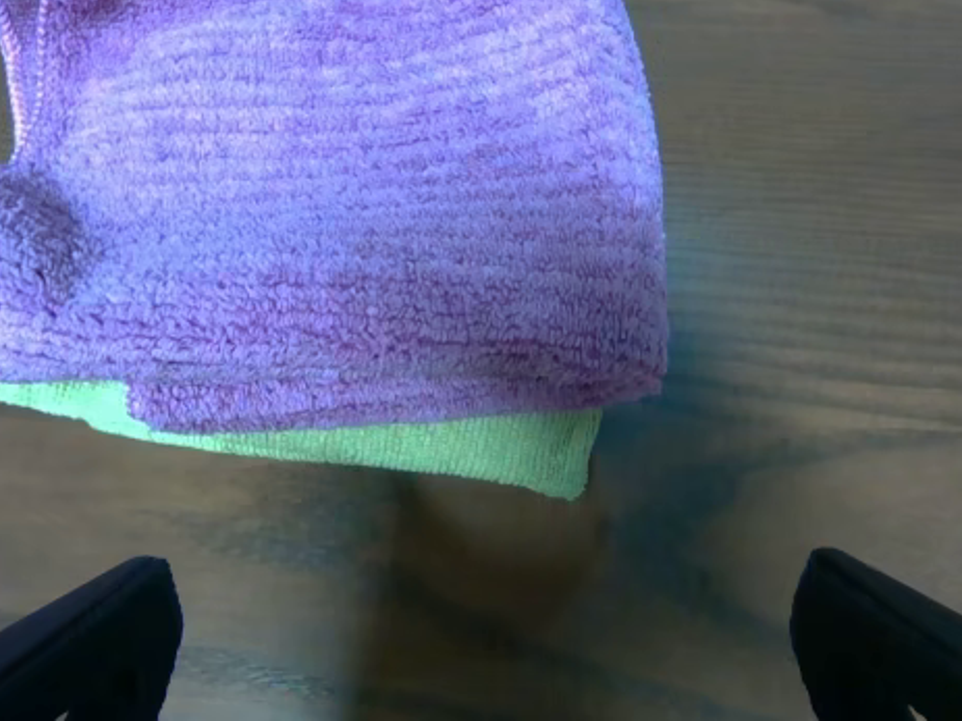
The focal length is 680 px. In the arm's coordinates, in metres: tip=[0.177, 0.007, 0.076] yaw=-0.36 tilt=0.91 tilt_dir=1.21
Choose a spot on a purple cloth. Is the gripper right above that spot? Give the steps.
Purple cloth: pixel (312, 223)
Where the gripper would land: (466, 630)
Error right in the picture ≈ -0.035 m
Error up in the picture ≈ 0.079 m
Picture right, in the arm's axes = (cos(yaw), sin(yaw)) = (cos(-0.36), sin(-0.36)) = (0.936, -0.352)
Picture up, in the arm's axes = (-sin(yaw), cos(yaw)) = (0.352, 0.936)
Move = error right × picture right + error up × picture up = -0.035 × (0.936, -0.352) + 0.079 × (0.352, 0.936) = (-0.005, 0.086) m
Target = tip + move = (0.177, 0.007) + (-0.005, 0.086) = (0.172, 0.093) m
Distance to move = √((-0.005)² + 0.086²) = 0.086 m
Lined up (within 0.02 m)? 0.086 ≥ 0.02, so no
